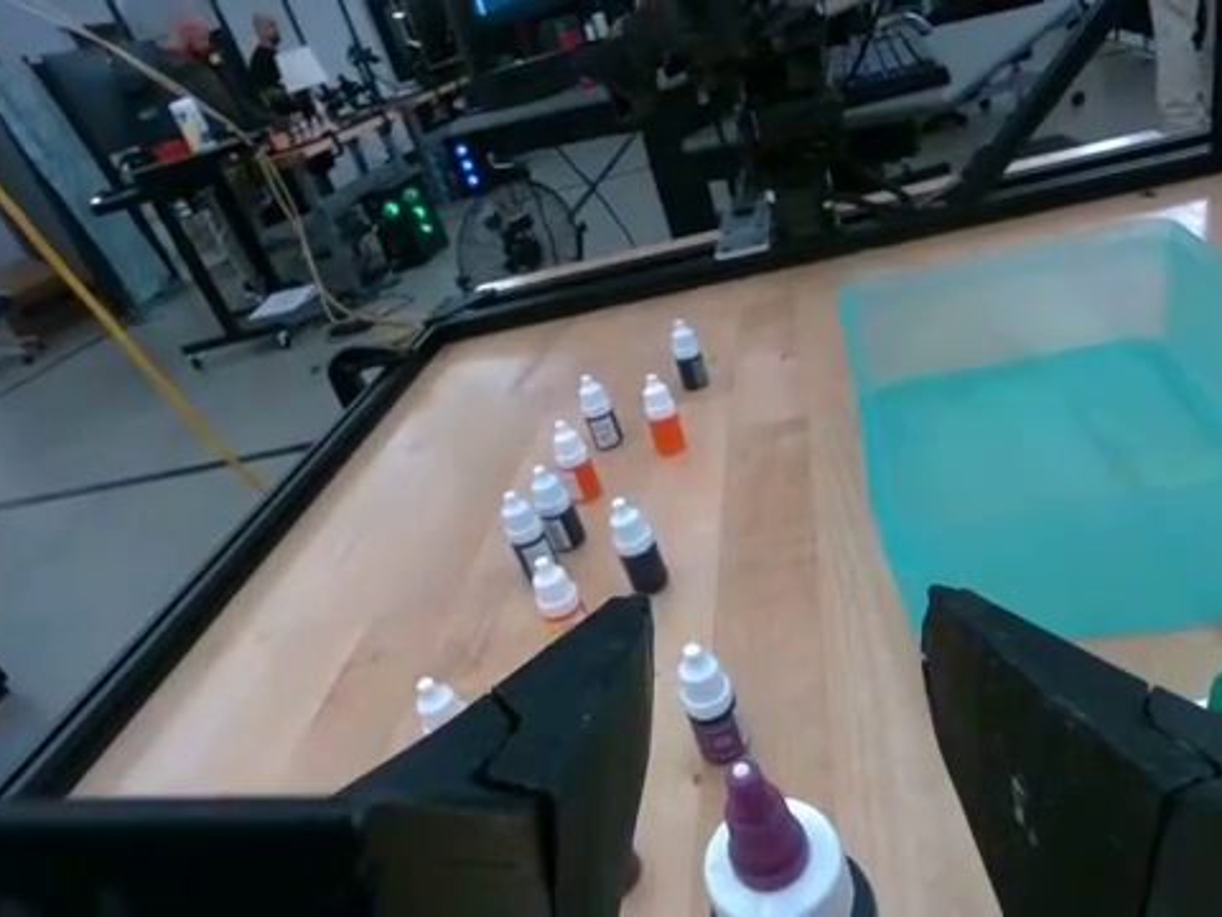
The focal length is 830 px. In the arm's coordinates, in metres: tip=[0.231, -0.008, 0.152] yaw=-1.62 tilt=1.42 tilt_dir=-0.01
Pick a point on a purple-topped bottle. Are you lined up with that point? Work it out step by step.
Purple-topped bottle: pixel (762, 841)
Where the gripper would land if it went straight down: below the picture
Gap right in the picture ≈ -0.013 m
Gap up in the picture ≈ 0.008 m
Picture right, in the arm's axes = (cos(yaw), sin(yaw)) = (cos(-1.62), sin(-1.62)) = (-0.049, -0.999)
Picture up, in the arm's axes = (-sin(yaw), cos(yaw)) = (0.999, -0.049)
Move = gap right · picture right + gap up · picture up = -0.013 · (-0.049, -0.999) + 0.008 · (0.999, -0.049) = (0.009, 0.013) m
New position = tip + move = (0.231, -0.008) + (0.009, 0.013) = (0.240, 0.005) m
Distance to move = √(0.009² + 0.013²) = 0.016 m
Lined up (within 0.02 m)? 0.016 < 0.02, so yes
